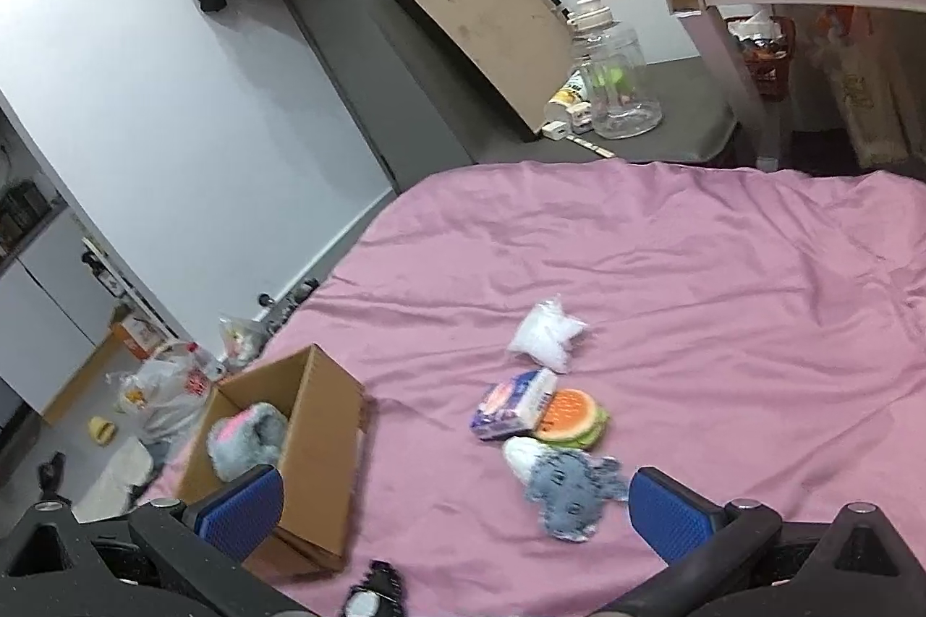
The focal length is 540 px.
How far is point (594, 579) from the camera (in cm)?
30.8
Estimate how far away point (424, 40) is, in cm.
83.0
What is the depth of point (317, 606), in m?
0.392
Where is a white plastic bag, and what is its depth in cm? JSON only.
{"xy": [545, 337], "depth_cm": 45.9}
